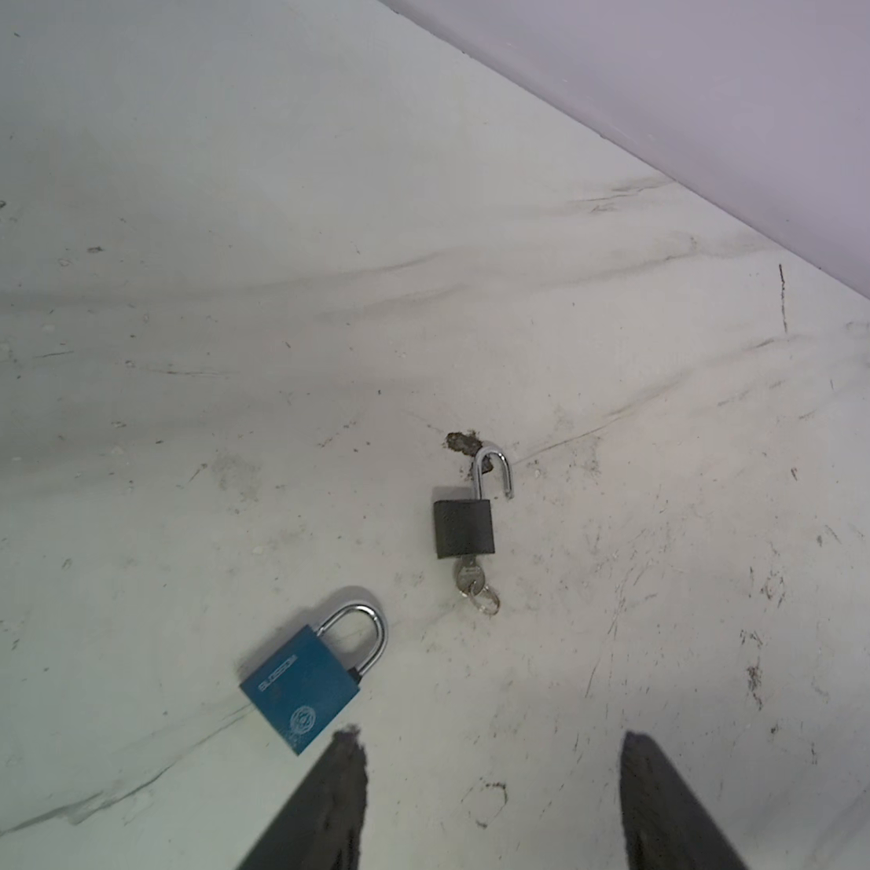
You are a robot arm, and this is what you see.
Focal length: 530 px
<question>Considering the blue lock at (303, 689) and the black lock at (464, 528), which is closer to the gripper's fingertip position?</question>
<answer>The blue lock</answer>
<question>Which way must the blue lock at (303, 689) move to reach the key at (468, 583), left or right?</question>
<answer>Right</answer>
